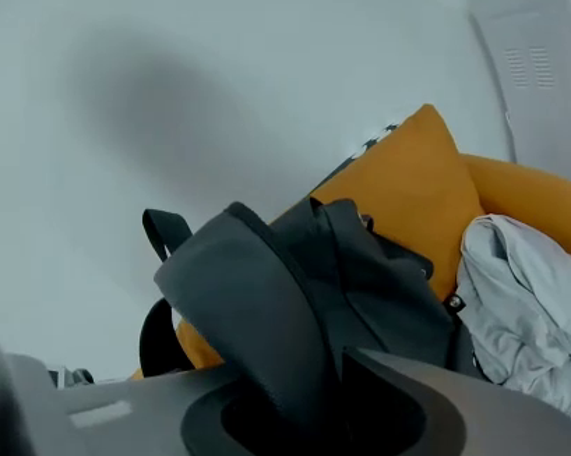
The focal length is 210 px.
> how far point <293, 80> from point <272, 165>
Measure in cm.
18.5 cm
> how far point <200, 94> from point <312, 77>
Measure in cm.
22.7 cm
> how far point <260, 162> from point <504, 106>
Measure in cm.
82.5 cm
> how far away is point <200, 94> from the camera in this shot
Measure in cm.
39.2 cm
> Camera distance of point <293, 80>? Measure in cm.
40.3 cm
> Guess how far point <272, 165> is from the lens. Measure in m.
0.465 m
